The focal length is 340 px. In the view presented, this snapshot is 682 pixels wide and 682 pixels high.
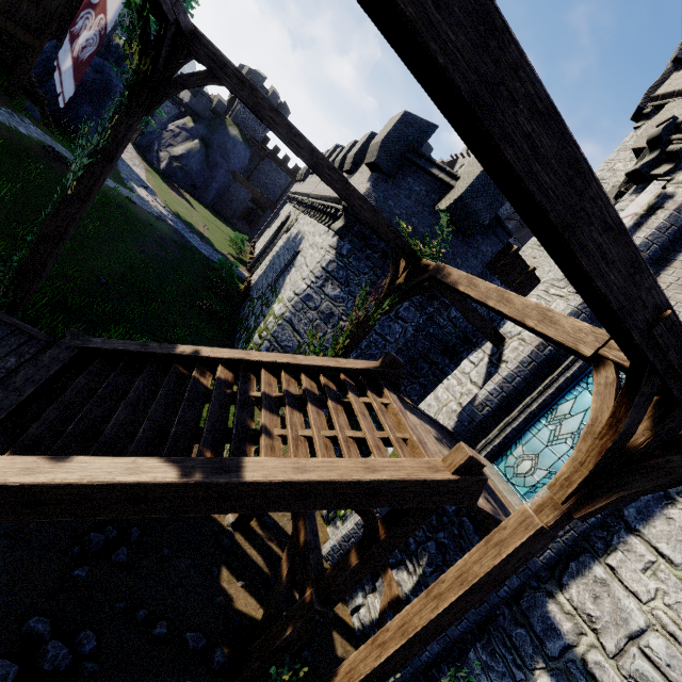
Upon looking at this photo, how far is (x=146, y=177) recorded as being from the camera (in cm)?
3359

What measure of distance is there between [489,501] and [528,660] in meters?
2.43

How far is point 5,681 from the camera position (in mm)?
3576

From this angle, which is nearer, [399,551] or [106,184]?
[399,551]

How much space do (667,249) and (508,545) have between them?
7.88 meters

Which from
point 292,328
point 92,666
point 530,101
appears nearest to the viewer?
point 530,101

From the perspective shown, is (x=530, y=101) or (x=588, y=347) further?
(x=588, y=347)

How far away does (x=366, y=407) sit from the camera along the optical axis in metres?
6.36

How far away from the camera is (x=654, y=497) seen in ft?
17.7

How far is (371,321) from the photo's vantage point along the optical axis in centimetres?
815

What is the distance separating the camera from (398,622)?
3641 mm

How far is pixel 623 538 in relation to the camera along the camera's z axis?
213 inches

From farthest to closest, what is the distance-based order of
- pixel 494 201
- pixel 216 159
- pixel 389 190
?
pixel 216 159 → pixel 389 190 → pixel 494 201

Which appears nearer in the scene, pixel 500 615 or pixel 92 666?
pixel 92 666

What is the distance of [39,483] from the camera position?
3.29 meters

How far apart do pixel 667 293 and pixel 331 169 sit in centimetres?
721

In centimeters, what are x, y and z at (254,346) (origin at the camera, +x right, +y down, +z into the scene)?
(-357, 24, 1402)

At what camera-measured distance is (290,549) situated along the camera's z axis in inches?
243

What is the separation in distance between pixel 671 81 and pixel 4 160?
2537cm

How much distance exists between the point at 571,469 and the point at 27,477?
519cm

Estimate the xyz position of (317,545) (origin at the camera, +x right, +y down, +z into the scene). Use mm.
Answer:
(-420, 3572, 5969)

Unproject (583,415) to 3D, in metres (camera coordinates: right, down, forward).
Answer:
(4.99, 1.52, 7.02)

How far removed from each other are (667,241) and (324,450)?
27.5 ft
